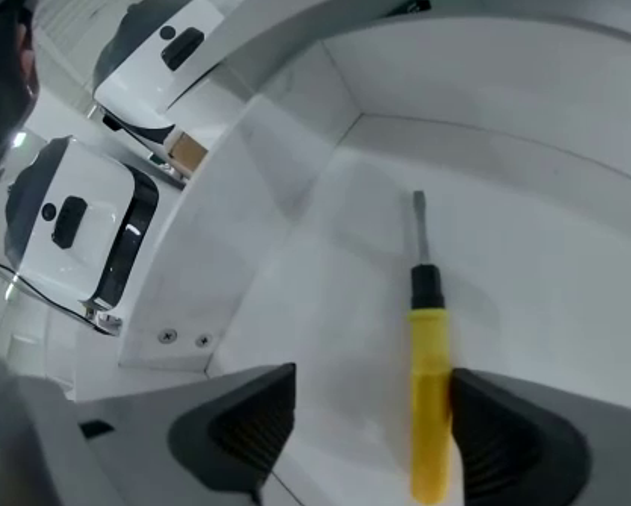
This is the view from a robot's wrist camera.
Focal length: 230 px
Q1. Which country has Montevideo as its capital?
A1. Uruguay

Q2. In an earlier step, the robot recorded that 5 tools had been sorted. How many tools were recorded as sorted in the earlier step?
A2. 5 tools

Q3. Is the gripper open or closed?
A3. The gripper is open.

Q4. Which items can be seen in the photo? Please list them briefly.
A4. Screwdriver, two gripper fingers, white-and-black devices, white surface, screws

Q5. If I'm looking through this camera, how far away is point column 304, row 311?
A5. 156 mm or so.

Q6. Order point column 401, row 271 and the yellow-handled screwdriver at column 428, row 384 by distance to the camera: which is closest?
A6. The yellow-handled screwdriver at column 428, row 384.

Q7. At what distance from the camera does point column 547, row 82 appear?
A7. It's 62 mm away.

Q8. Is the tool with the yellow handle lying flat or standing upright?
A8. Lying flat

